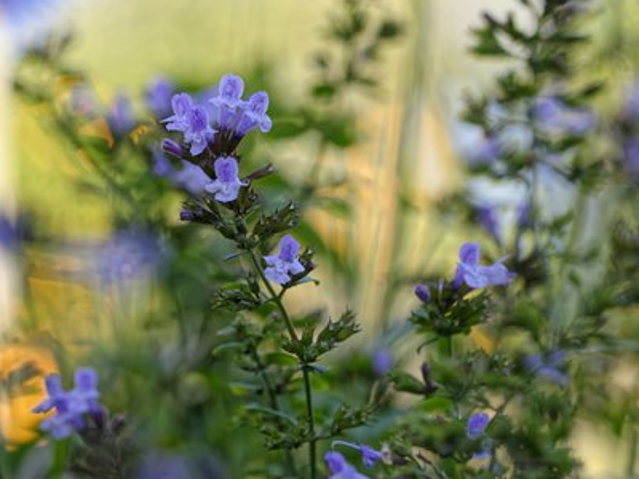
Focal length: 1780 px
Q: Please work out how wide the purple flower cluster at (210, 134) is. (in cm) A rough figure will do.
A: Roughly 3cm.
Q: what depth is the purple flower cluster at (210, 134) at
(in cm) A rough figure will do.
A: Roughly 46cm.
